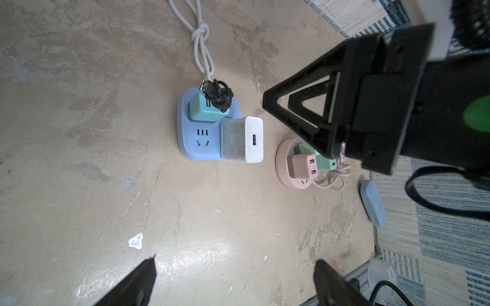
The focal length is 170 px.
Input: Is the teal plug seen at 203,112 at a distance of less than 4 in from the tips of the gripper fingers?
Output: no
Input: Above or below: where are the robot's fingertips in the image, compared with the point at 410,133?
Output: The robot's fingertips appear below the point at 410,133 in the image.
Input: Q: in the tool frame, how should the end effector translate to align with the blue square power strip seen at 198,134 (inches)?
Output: Approximately 2.0 in to the left and 0.0 in up.
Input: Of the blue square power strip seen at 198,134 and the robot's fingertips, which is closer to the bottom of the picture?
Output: The robot's fingertips are nearer the bottom of the picture than the blue square power strip seen at 198,134.
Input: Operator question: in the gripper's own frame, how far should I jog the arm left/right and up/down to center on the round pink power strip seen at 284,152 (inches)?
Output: In the end effector's frame, pointing the fingers straight at the round pink power strip seen at 284,152 calls for a shift of 3.9 in to the right and 3.0 in down.
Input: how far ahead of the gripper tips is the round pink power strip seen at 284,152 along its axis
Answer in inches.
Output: Close to 9.8 in.
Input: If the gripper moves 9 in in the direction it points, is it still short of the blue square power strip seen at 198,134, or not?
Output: no
